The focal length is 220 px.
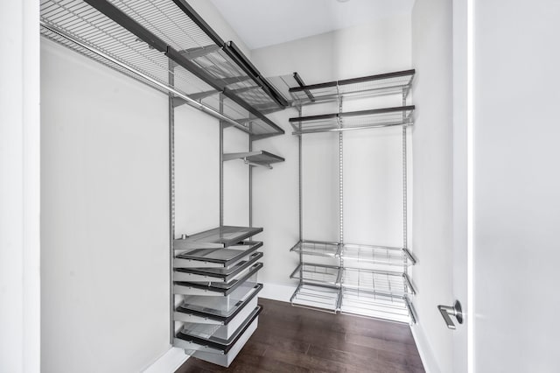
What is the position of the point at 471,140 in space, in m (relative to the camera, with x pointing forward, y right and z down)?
(0.59, 0.53, -0.13)

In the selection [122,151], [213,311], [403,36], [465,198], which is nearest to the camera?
[465,198]

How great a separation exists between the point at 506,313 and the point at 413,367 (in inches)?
51.9

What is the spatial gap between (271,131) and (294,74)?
0.70m

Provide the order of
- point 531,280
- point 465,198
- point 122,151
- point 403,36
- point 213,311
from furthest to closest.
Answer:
point 403,36 → point 213,311 → point 122,151 → point 465,198 → point 531,280

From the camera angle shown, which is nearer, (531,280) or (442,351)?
(531,280)

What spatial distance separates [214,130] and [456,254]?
5.51 ft

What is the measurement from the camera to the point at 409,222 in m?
1.91

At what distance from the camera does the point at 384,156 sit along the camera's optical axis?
6.44 ft

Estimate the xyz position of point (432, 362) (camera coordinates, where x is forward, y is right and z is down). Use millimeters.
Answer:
(1266, 892, 1031)

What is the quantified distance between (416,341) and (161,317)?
176cm

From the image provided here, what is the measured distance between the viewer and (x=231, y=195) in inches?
79.8

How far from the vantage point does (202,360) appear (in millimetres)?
1428

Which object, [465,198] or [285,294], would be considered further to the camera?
[285,294]

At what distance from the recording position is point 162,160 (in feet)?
4.28

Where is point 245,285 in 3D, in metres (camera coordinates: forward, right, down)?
(1.59, -0.25, 0.73)

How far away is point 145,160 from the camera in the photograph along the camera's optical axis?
120 centimetres

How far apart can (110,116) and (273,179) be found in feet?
4.93

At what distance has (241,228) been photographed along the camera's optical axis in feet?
5.81

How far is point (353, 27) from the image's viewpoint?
80.4 inches

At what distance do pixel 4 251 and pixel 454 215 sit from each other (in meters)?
1.00

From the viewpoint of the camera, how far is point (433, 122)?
1.29 metres
